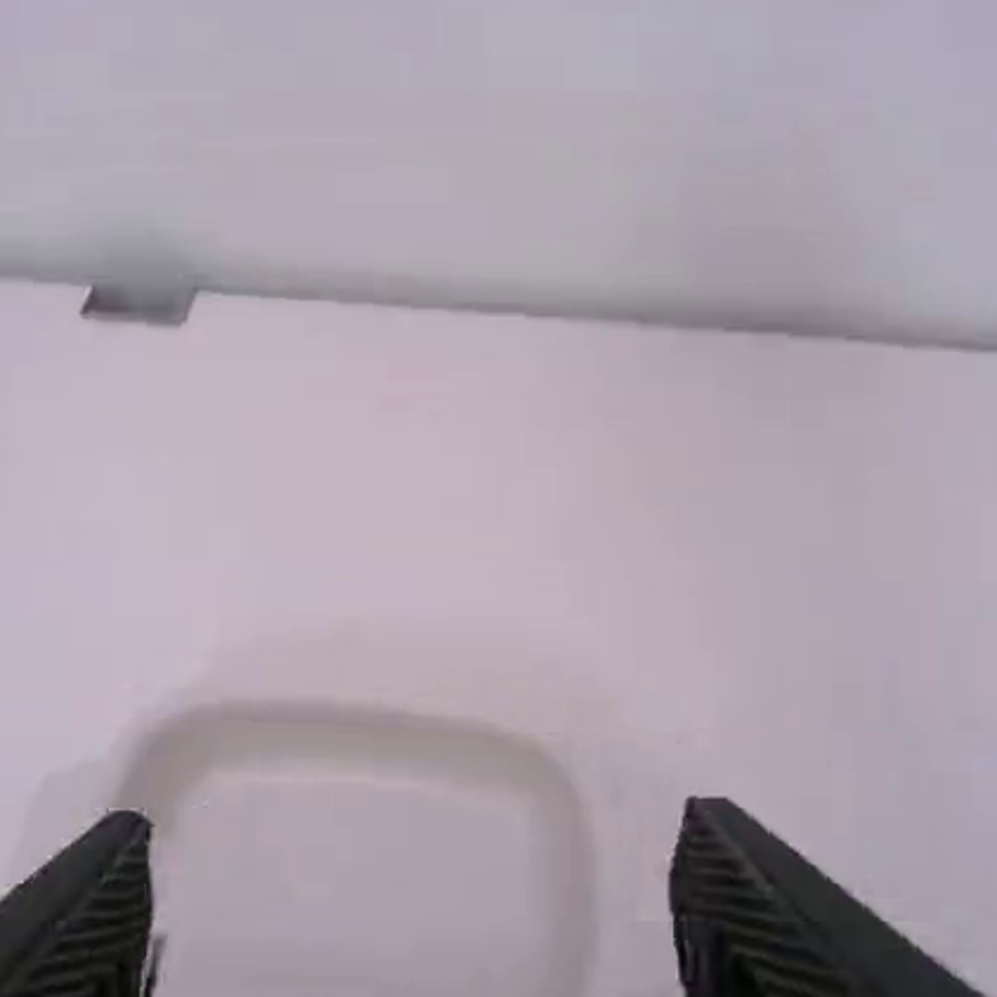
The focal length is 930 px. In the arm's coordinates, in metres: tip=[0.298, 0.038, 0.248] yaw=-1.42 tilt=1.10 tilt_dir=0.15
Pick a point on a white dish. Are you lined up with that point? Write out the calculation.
White dish: at (339, 872)
Spot straight below the gripper: below the picture
Error right in the picture ≈ -0.034 m
Error up in the picture ≈ 0.078 m
Picture right, in the arm's axes = (cos(yaw), sin(yaw)) = (cos(-1.42), sin(-1.42)) = (0.150, -0.989)
Picture up, in the arm's axes = (-sin(yaw), cos(yaw)) = (0.989, 0.150)
Move = error right · picture right + error up · picture up = -0.034 · (0.150, -0.989) + 0.078 · (0.989, 0.150) = (0.072, 0.045) m
Goal = tip + move = (0.298, 0.038) + (0.072, 0.045) = (0.370, 0.083) m
Length of the move = √(0.072² + 0.045²) = 0.085 m
Lined up (within 0.02 m)? 0.085 ≥ 0.02, so no
